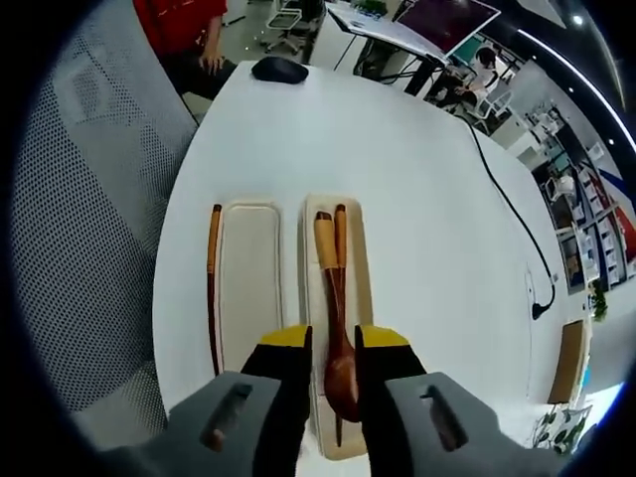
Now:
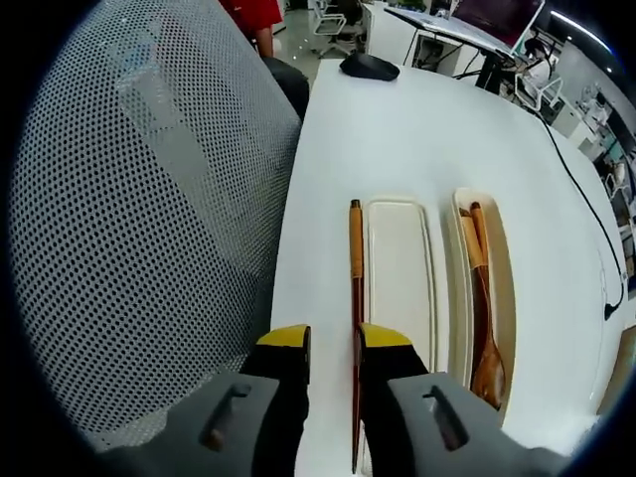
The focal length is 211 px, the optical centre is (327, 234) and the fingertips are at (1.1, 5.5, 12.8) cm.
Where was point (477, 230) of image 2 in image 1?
[336, 232]
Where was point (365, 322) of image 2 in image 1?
[216, 313]
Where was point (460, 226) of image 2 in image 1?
[311, 228]
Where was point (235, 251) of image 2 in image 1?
[129, 241]
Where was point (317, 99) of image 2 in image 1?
[219, 103]
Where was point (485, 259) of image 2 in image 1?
[341, 261]
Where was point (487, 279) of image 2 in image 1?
[342, 281]
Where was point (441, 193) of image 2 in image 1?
[302, 197]
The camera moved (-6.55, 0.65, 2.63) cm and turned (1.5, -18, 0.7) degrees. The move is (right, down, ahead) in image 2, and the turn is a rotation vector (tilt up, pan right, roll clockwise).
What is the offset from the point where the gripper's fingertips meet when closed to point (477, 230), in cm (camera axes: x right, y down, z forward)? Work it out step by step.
Same point in image 1: (336, 232)
Lens distortion: too large to triangulate
Depth ~ 15.2 cm
Right of the camera ~ 13.2 cm
Down from the camera ~ -0.4 cm
From the fingertips = (right, down, depth) - fingertips = (13.2, -0.4, 15.2) - (1.1, 5.5, 12.8) = (12.1, -5.9, 2.4) cm
Between the fingers? no
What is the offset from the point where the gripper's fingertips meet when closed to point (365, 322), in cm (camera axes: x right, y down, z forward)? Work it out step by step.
Same point in image 1: (216, 313)
Lens distortion: too large to triangulate
Depth ~ 13.4 cm
Right of the camera ~ 2.6 cm
Down from the camera ~ 6.1 cm
From the fingertips = (right, down, depth) - fingertips = (2.6, 6.1, 13.4) - (1.1, 5.5, 12.8) = (1.5, 0.6, 0.6) cm
Between the fingers? maybe
